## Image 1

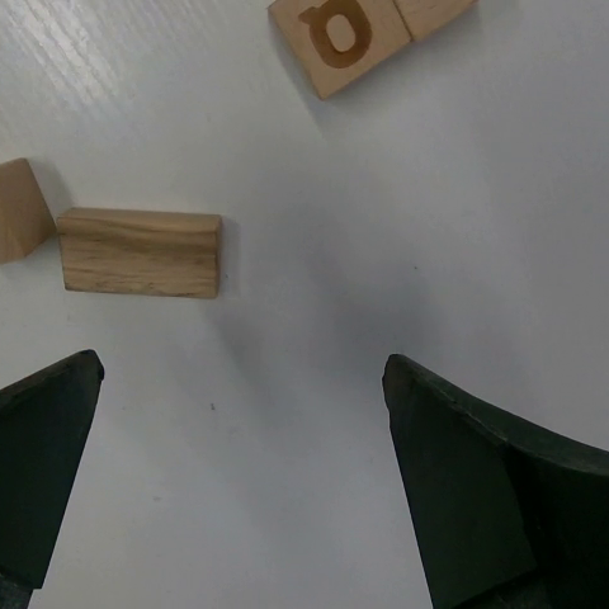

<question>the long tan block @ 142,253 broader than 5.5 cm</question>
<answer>no</answer>
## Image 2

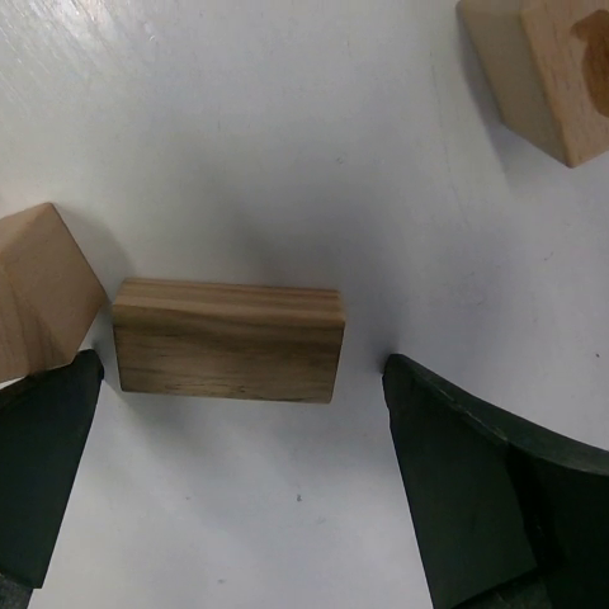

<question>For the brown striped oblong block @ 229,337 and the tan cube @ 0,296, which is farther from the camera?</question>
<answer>brown striped oblong block</answer>
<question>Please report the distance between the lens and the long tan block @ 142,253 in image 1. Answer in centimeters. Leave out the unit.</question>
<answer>18.5</answer>
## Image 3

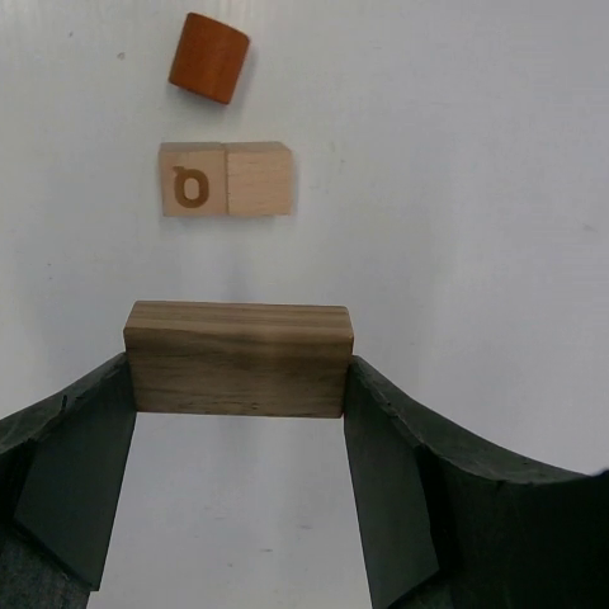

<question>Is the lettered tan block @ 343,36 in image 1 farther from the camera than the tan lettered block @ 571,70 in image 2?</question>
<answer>yes</answer>
